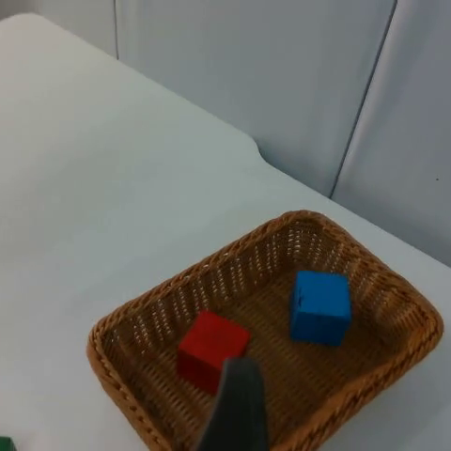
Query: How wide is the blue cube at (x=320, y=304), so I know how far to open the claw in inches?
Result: 2.2 inches
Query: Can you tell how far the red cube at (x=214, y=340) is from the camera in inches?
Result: 19.8 inches
